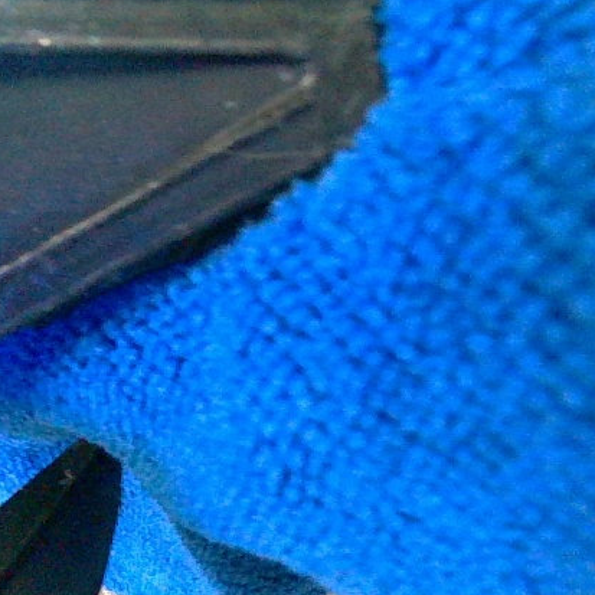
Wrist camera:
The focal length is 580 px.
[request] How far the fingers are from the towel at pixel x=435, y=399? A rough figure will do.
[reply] 0.05 m.
